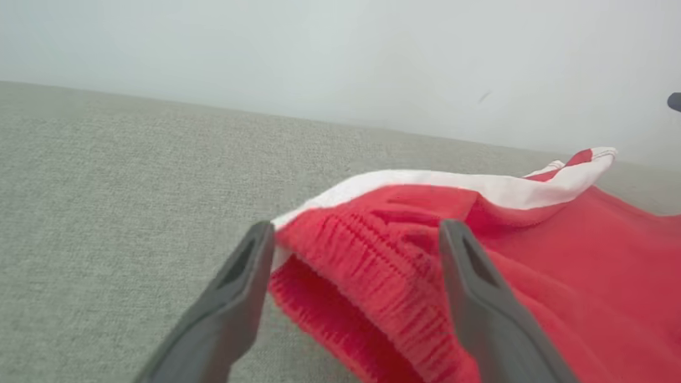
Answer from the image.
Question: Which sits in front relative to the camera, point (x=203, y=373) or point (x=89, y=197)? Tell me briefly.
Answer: Of point (x=203, y=373) and point (x=89, y=197), the one in front from the camera's view is point (x=203, y=373).

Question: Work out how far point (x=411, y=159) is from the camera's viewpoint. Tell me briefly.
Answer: From the viewpoint of this photo, point (x=411, y=159) is 12.4 inches away.

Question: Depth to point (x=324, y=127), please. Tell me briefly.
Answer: From the lens, point (x=324, y=127) is about 13.3 inches away.

